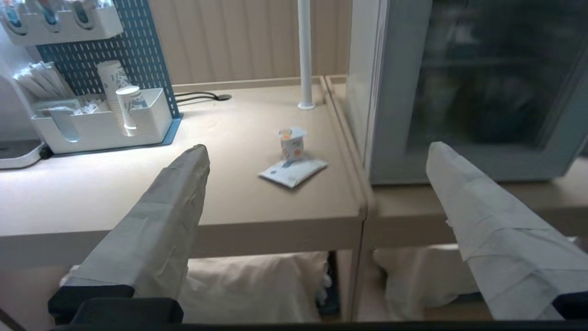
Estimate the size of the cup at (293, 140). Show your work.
Actual span ~ 7.5 cm
Edges: (291, 127), (296, 160)
Apparent span = sqrt((296 - 291)**2 + (160 - 127)**2) = 33 px
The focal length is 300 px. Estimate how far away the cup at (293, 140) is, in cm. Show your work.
Depth = focal length * actual span / apparent span = 300 * 7.5 / 33 = 68.2 cm
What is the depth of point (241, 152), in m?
0.732
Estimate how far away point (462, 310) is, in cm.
88.7
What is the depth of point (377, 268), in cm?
100.4
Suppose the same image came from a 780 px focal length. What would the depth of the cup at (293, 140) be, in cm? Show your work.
Depth = focal length * actual span / apparent span = 780 * 7.5 / 33 = 177.3 cm
